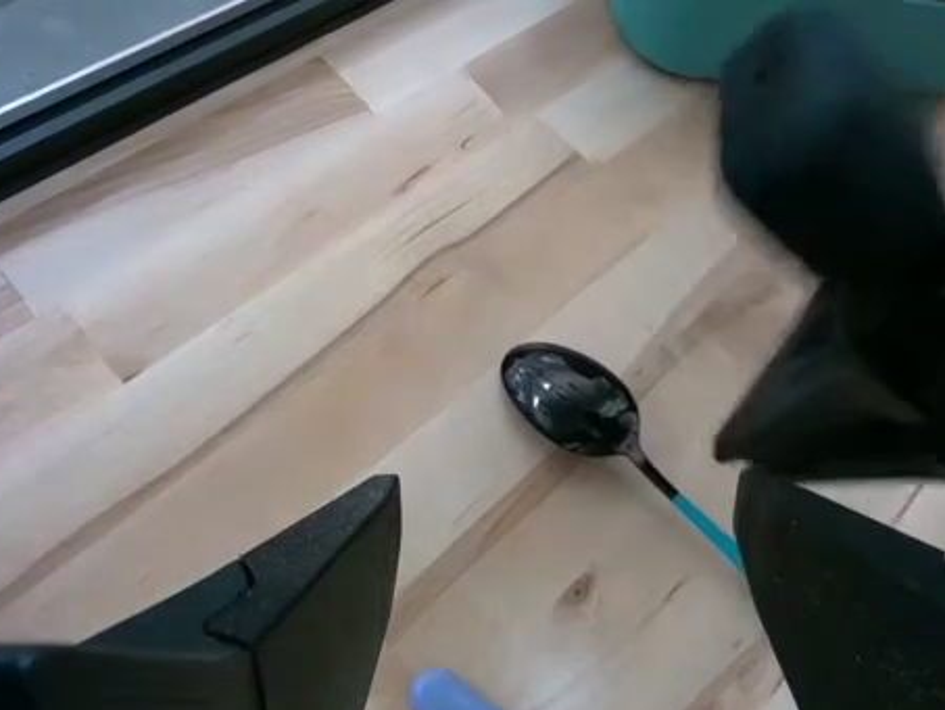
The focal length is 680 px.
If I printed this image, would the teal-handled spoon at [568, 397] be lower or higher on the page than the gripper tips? higher
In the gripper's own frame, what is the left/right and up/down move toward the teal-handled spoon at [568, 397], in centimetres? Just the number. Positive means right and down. [1.4, 4.5]
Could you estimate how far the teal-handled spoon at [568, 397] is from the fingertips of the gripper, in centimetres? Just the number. 16.9
